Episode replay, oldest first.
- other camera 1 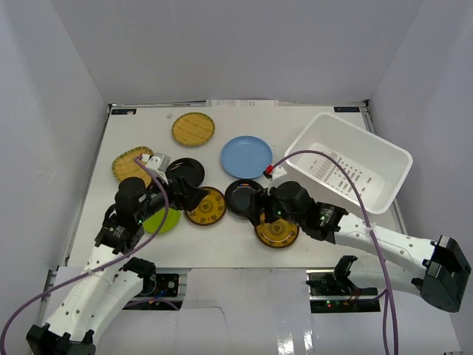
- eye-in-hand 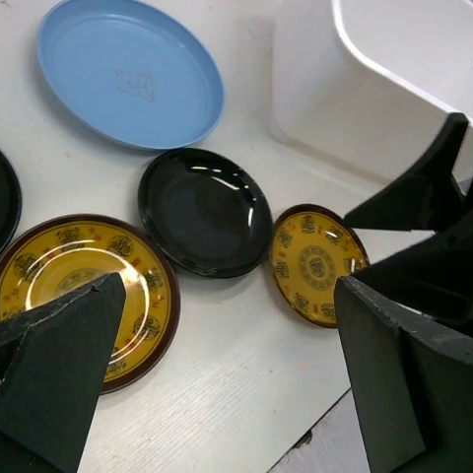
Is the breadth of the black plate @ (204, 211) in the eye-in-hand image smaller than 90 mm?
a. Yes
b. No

b

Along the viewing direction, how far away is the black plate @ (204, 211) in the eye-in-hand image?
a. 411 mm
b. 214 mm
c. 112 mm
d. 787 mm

a

